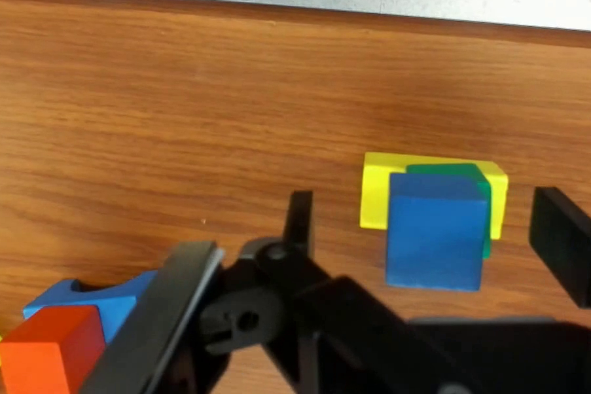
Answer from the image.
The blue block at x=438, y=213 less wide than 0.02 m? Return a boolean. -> False
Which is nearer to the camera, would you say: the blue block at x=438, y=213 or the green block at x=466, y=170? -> The blue block.
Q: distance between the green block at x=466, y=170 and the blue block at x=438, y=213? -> Around 0.043 m.
